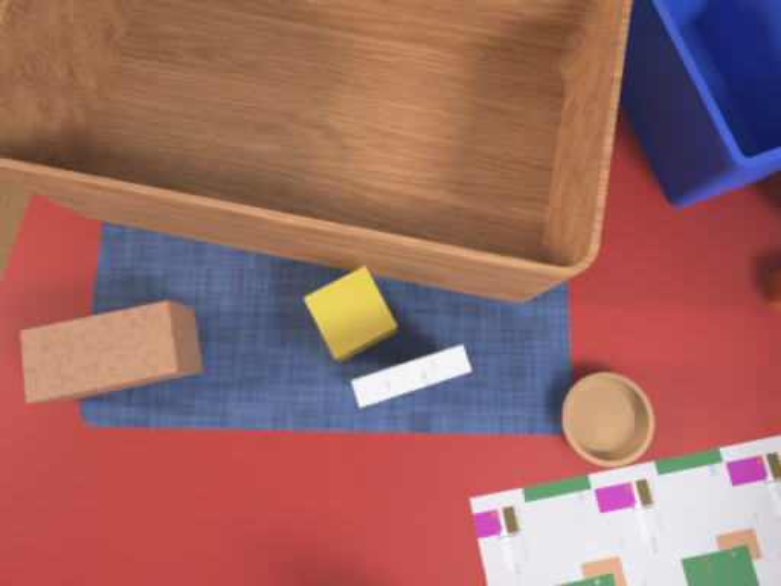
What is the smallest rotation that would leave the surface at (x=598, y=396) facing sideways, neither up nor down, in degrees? 90
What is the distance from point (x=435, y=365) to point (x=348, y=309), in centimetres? 8
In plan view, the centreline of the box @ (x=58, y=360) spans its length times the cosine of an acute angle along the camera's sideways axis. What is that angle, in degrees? 12
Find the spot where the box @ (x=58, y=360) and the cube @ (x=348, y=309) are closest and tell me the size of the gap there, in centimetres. 9
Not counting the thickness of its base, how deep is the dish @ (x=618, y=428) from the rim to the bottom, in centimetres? 1
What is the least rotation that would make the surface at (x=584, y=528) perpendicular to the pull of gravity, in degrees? 0
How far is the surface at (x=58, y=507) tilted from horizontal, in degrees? 0
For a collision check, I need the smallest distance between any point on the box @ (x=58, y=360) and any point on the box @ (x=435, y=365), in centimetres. 12
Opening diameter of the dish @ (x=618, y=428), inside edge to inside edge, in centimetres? 6
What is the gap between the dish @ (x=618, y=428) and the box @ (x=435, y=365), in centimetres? 8
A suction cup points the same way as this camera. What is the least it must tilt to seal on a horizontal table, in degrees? 10
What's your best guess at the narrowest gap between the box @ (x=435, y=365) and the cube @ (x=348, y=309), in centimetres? 2
